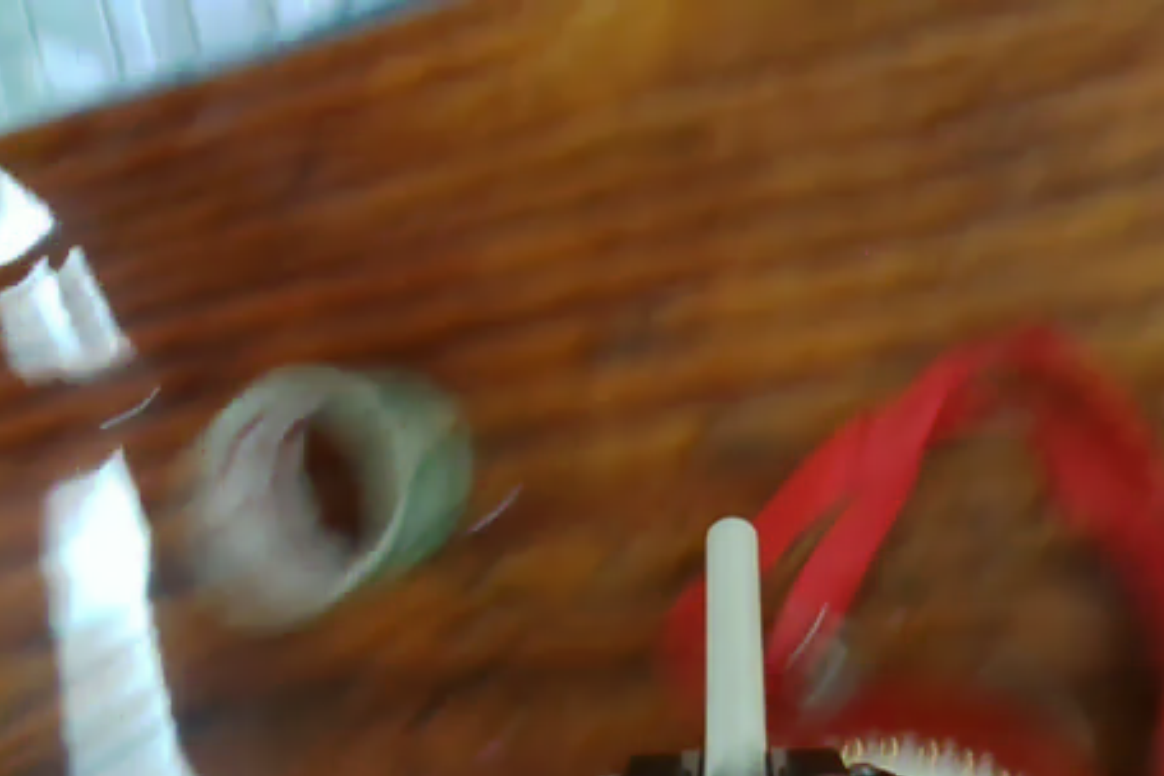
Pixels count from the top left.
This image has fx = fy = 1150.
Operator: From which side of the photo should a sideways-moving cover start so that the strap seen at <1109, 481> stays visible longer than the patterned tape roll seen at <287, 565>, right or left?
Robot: left
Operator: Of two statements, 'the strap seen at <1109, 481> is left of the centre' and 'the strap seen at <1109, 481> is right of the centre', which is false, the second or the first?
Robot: the first
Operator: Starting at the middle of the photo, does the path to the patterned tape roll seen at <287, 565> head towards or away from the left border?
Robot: towards
